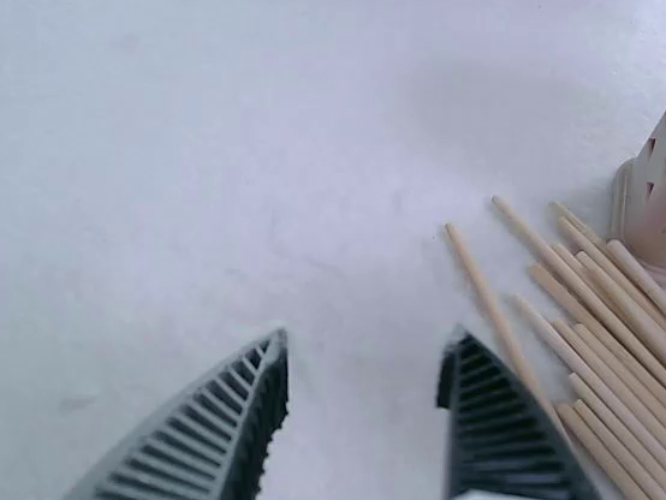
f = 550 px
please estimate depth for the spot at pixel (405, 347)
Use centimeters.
21 centimeters

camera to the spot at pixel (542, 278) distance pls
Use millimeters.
224 millimeters

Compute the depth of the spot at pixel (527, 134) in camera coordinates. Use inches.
10 inches

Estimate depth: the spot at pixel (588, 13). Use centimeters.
30 centimeters

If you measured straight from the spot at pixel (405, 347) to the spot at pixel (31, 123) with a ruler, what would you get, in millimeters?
205 millimeters

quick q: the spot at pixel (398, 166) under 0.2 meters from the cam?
No

